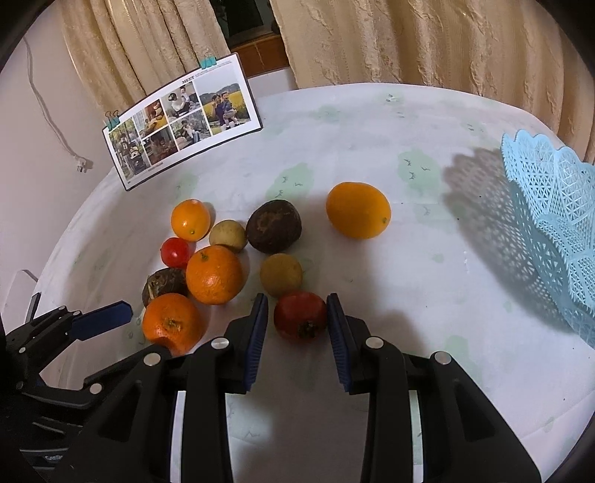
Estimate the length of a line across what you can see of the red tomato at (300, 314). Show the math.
Actual size ≈ 2.4 cm
Opposite edges: (300, 290), (300, 338)
Size in the image = 338 − 290 = 48 px
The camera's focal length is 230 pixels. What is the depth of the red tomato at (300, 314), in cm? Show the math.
Depth = focal length × actual size / size in the image = 230 × 2.4 / 48 = 11.5 cm
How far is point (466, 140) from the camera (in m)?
0.20
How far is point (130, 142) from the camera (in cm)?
30.6
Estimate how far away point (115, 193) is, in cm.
37.9
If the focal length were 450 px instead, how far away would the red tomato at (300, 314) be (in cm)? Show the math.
Depth = focal length × actual size / size in the image = 450 × 2.4 / 48 = 22.5 cm
